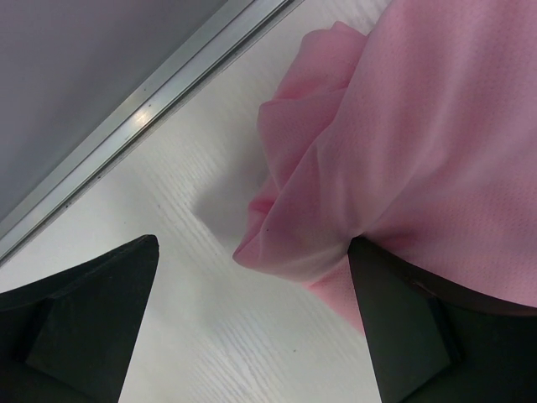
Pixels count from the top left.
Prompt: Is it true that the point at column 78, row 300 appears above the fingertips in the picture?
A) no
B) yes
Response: A

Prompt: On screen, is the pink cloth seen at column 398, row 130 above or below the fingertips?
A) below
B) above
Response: B

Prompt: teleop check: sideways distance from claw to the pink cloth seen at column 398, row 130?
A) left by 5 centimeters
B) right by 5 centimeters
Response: B

